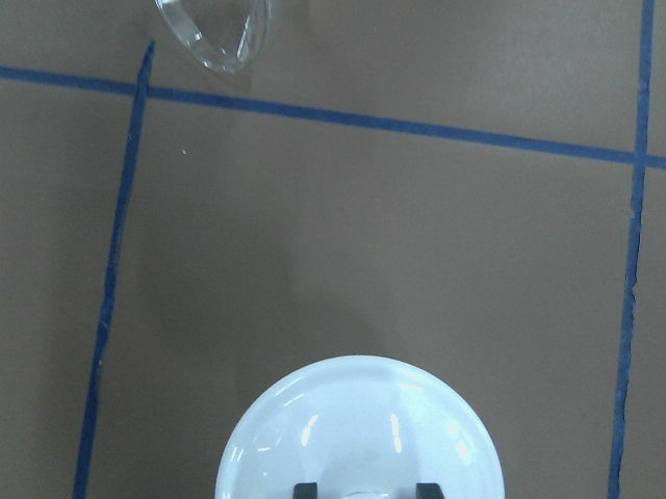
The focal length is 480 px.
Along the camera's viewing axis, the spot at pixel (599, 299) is 375 mm out.
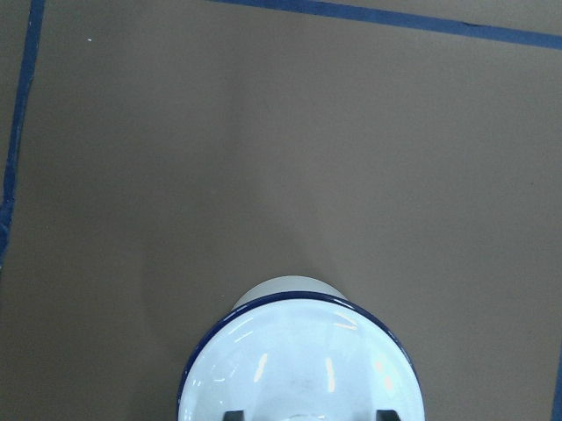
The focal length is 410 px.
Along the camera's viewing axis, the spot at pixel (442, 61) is 282 mm out.
